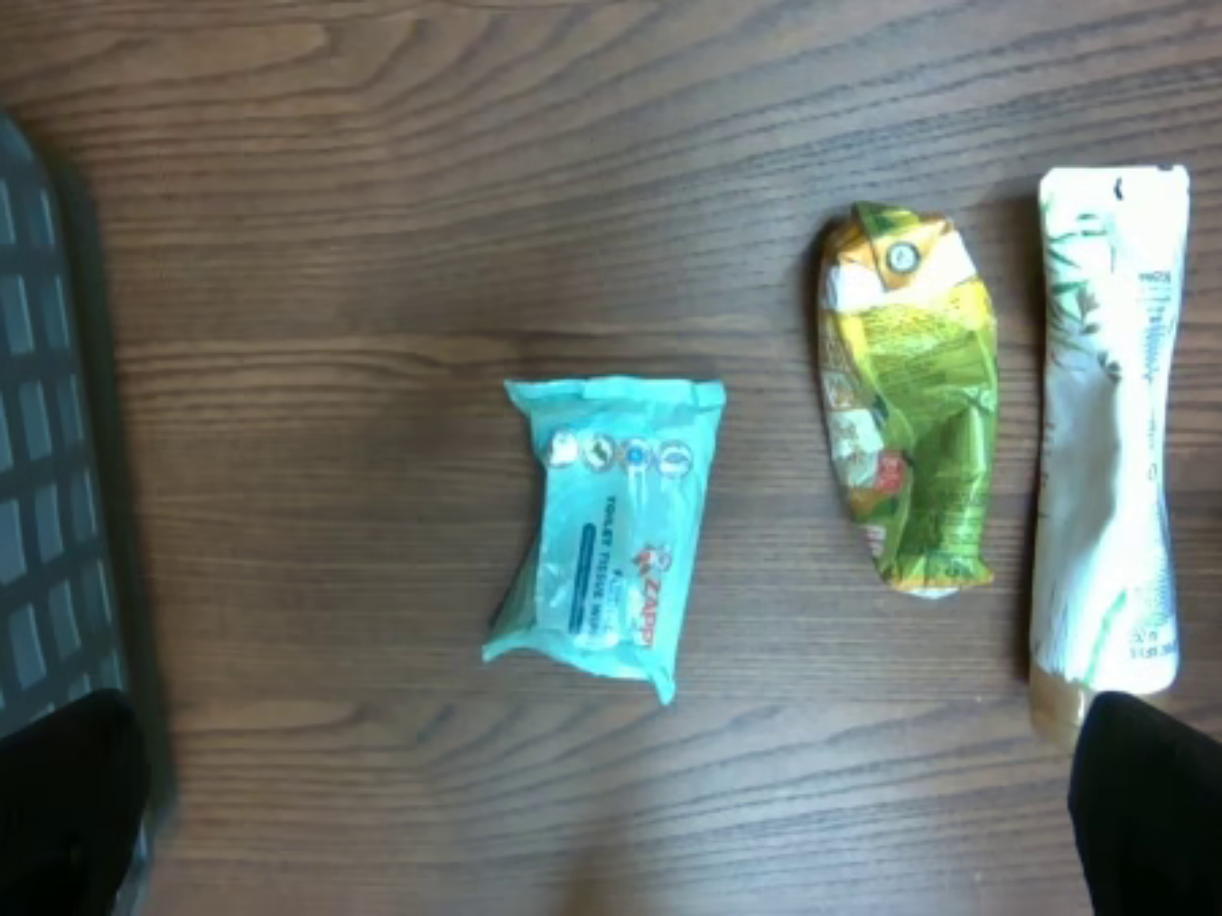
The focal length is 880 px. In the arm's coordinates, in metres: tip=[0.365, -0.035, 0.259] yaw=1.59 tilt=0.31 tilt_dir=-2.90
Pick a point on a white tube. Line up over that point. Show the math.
White tube: at (1106, 632)
Spot straight below the gripper: (636, 421)
Gap right in the image ≈ 0.169 m
Gap up in the image ≈ -0.066 m
Image right, in the arm's axes = (cos(yaw), sin(yaw)) = (cos(1.59), sin(1.59)) = (-0.019, 1.000)
Image up, in the arm's axes = (-sin(yaw), cos(yaw)) = (-1.000, -0.019)
Move = gap right * image right + gap up * image up = 0.169 * (-0.019, 1.000) + (-0.066) * (-1.000, -0.019) = (0.063, 0.170) m
New position = tip + move = (0.365, -0.035) + (0.063, 0.170) = (0.428, 0.135) m
Distance to move = sqrt(0.063^2 + 0.170^2) = 0.181 m
Lined up before moving (within 0.02 m)? 0.181 >= 0.02, so no
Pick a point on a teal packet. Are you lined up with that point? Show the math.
Teal packet: at (624, 429)
Spot straight below the gripper: (636, 421)
Gap right in the image ≈ -0.005 m
Gap up in the image ≈ -0.003 m
Image right, in the arm's axes = (cos(yaw), sin(yaw)) = (cos(1.59), sin(1.59)) = (-0.019, 1.000)
Image up, in the arm's axes = (-sin(yaw), cos(yaw)) = (-1.000, -0.019)
Move = gap right * image right + gap up * image up = -0.005 * (-0.019, 1.000) + (-0.003) * (-1.000, -0.019) = (0.003, -0.005) m
New position = tip + move = (0.365, -0.035) + (0.003, -0.005) = (0.368, -0.040) m
Distance to move = sqrt(0.003^2 + (-0.005)^2) = 0.006 m
Lined up (within 0.02 m)? 0.006 < 0.02, so yes
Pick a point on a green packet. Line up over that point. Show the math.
Green packet: at (906, 310)
Spot straight below the gripper: (636, 421)
Gap right in the image ≈ 0.089 m
Gap up in the image ≈ 0.045 m
Image right, in the arm's axes = (cos(yaw), sin(yaw)) = (cos(1.59), sin(1.59)) = (-0.019, 1.000)
Image up, in the arm's axes = (-sin(yaw), cos(yaw)) = (-1.000, -0.019)
Move = gap right * image right + gap up * image up = 0.089 * (-0.019, 1.000) + 0.045 * (-1.000, -0.019) = (-0.047, 0.088) m
New position = tip + move = (0.365, -0.035) + (-0.047, 0.088) = (0.318, 0.053) m
Distance to move = sqrt((-0.047)^2 + 0.088^2) = 0.100 m
Lined up before moving (within 0.02 m)? 0.100 >= 0.02, so no
